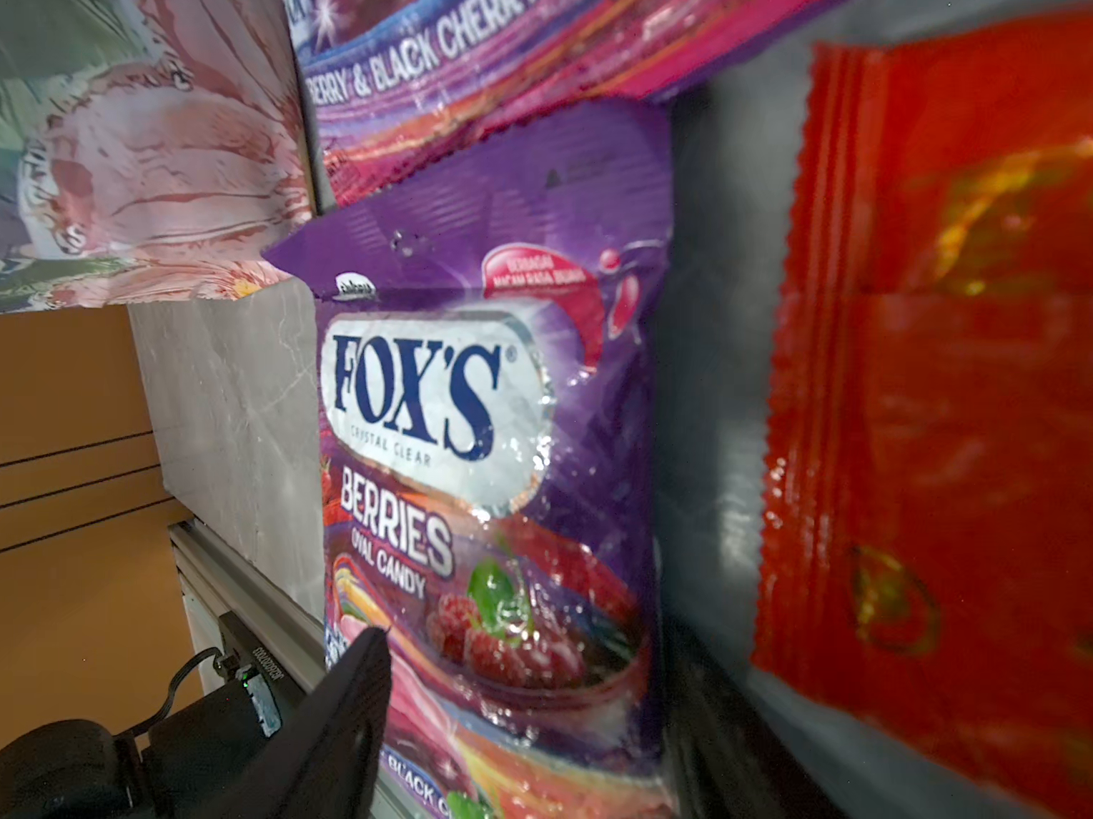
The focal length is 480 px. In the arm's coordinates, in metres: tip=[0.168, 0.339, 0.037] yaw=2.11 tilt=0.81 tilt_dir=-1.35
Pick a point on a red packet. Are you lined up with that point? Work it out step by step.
Red packet: at (1005, 406)
Spot straight below the gripper: (518, 652)
Error right in the picture ~ 0.059 m
Error up in the picture ~ 0.057 m
Picture right, in the arm's axes = (cos(yaw), sin(yaw)) = (cos(2.11), sin(2.11)) = (-0.513, 0.858)
Picture up, in the arm's axes = (-sin(yaw), cos(yaw)) = (-0.858, -0.513)
Move = error right * picture right + error up * picture up = 0.059 * (-0.513, 0.858) + 0.057 * (-0.858, -0.513) = (-0.079, 0.021) m
New position = tip + move = (0.168, 0.339) + (-0.079, 0.021) = (0.089, 0.360) m
Length of the move = sqrt((-0.079)**2 + 0.021**2) = 0.082 m
Lined up (within 0.02 m)? 0.082 >= 0.02, so no
